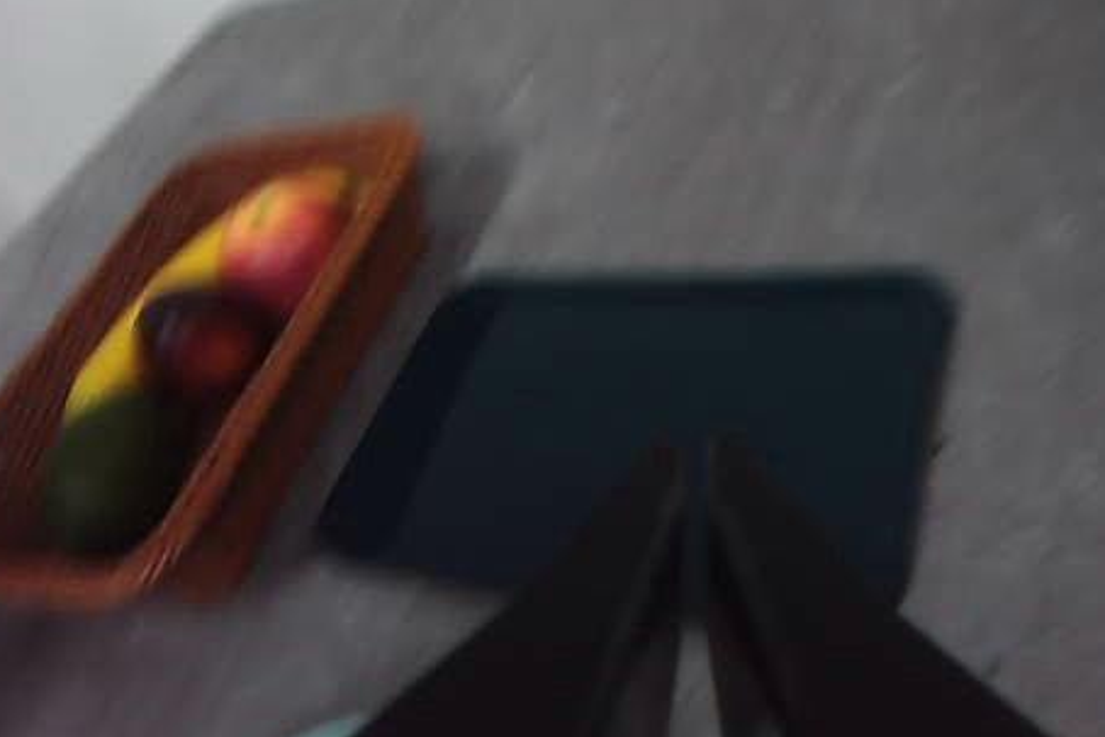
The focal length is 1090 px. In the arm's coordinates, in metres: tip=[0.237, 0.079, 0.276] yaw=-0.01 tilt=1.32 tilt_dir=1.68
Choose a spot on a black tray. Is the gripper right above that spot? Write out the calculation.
Black tray: at (624, 387)
Spot straight below the gripper: below the picture
Gap right in the picture ≈ -0.137 m
Gap up in the picture ≈ 0.263 m
Picture right, in the arm's axes = (cos(yaw), sin(yaw)) = (cos(-0.01), sin(-0.01)) = (1.000, -0.010)
Picture up, in the arm's axes = (-sin(yaw), cos(yaw)) = (0.010, 1.000)
Move = gap right × picture right + gap up × picture up = -0.137 × (1.000, -0.010) + 0.263 × (0.010, 1.000) = (-0.134, 0.264) m
New position = tip + move = (0.237, 0.079) + (-0.134, 0.264) = (0.103, 0.343) m
Length of the move = √((-0.134)² + 0.264²) = 0.296 m
Lined up (within 0.02 m)? 0.296 ≥ 0.02, so no
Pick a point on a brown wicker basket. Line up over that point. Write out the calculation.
Brown wicker basket: at (259, 482)
Spot straight below the gripper: below the picture
Gap right in the picture ≈ -0.304 m
Gap up in the picture ≈ 0.243 m
Picture right, in the arm's axes = (cos(yaw), sin(yaw)) = (cos(-0.01), sin(-0.01)) = (1.000, -0.010)
Picture up, in the arm's axes = (-sin(yaw), cos(yaw)) = (0.010, 1.000)
Move = gap right × picture right + gap up × picture up = -0.304 × (1.000, -0.010) + 0.243 × (0.010, 1.000) = (-0.302, 0.246) m
New position = tip + move = (0.237, 0.079) + (-0.302, 0.246) = (-0.065, 0.325) m
Length of the move = √((-0.302)² + 0.246²) = 0.390 m
Lined up already (within 0.02 m)? 0.390 ≥ 0.02, so no
